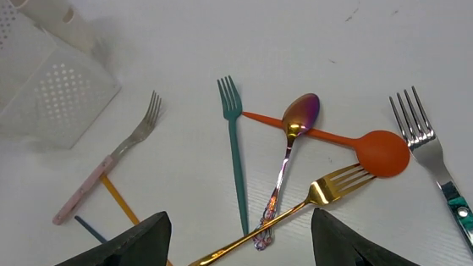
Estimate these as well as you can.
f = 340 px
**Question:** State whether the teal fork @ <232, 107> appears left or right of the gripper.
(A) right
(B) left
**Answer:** (B)

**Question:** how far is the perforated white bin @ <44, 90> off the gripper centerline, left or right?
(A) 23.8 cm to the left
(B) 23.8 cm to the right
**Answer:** (A)

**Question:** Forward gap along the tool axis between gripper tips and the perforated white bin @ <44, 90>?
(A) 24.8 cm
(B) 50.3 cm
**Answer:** (A)

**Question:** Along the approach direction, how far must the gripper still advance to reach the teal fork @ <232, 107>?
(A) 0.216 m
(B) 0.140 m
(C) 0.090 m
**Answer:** (A)

